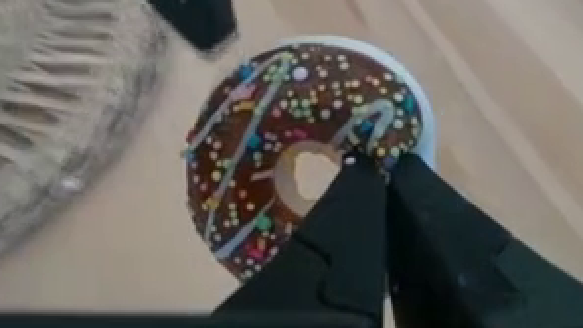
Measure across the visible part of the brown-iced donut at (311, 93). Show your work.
True span ≈ 4.5 cm
Opposite edges: (192, 212), (385, 64)
Span in the image = sqrt((385 - 192)^2 + (212 - 64)^2) = 243 px
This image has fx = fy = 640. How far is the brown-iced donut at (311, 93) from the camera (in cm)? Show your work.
Depth = focal length * true span / span in the image = 640 * 4.5 / 243 = 11.9 cm
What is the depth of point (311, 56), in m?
0.115
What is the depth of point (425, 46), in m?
0.389
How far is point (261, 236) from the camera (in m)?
0.118
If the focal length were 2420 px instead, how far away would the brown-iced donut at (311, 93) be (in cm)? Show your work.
Depth = focal length * true span / span in the image = 2420 * 4.5 / 243 = 44.8 cm
